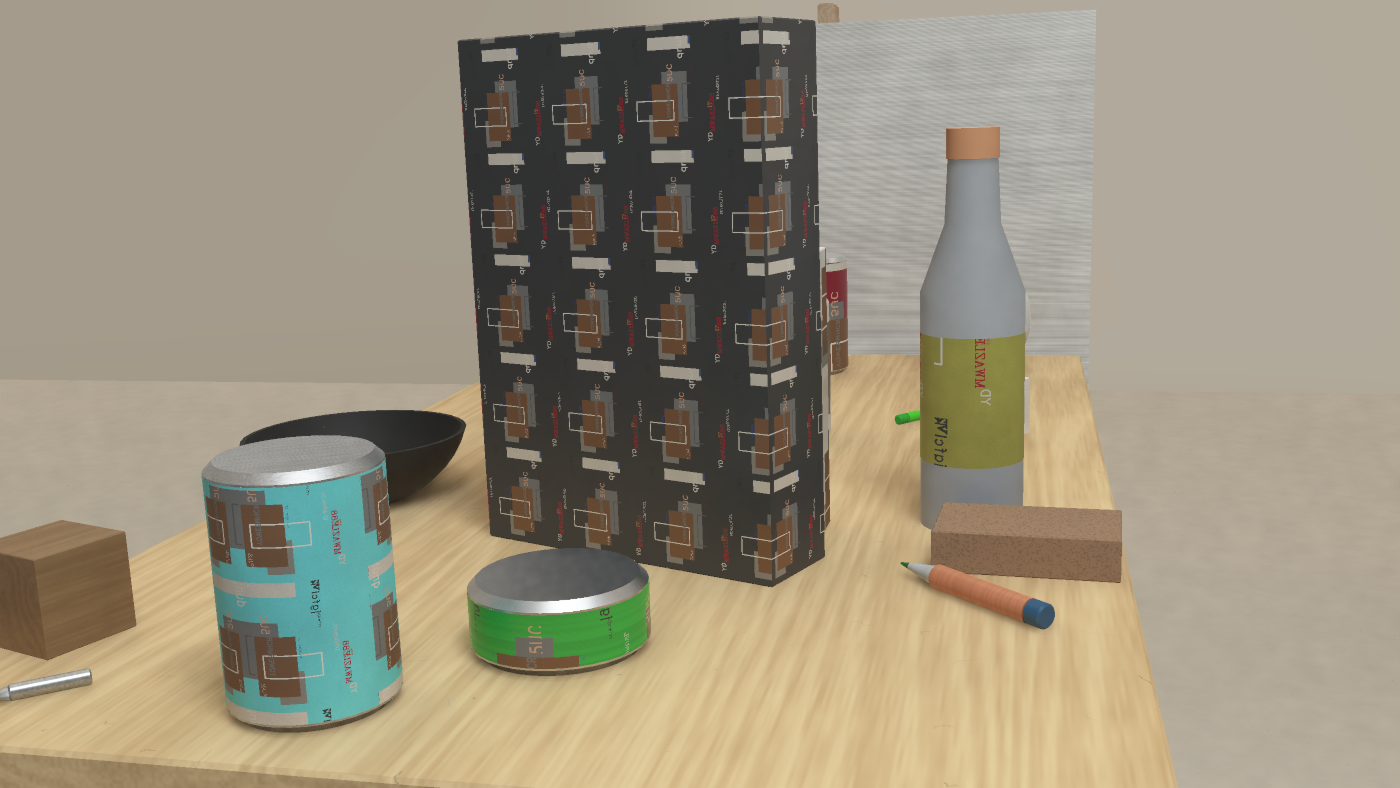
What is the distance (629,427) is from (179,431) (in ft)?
15.780

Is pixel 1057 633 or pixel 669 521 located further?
pixel 669 521

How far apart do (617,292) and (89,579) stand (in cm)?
29.9

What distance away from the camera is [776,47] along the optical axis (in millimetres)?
683

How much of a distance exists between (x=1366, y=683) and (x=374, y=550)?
2.502 meters

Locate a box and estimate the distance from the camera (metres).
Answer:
[1029,541], 0.721 metres

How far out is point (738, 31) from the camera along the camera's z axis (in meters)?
0.674

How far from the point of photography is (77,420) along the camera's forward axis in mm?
5440

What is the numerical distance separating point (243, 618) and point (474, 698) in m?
0.103

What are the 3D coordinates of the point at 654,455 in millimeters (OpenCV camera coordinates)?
(-25, 33, 751)

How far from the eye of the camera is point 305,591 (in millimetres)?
555

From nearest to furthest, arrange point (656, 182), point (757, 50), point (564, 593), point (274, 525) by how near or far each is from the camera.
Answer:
point (274, 525) < point (564, 593) < point (757, 50) < point (656, 182)

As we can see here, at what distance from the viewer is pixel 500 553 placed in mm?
798

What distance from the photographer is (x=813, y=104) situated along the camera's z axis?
2.356 feet

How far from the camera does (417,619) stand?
2.282 feet

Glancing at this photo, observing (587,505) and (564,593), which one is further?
(587,505)

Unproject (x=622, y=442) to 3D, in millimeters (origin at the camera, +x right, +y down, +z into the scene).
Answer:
(-43, 27, 762)

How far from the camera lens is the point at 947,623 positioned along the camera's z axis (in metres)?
0.665

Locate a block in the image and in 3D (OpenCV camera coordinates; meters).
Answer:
(63, 588), at (-0.304, 0.093, 0.662)
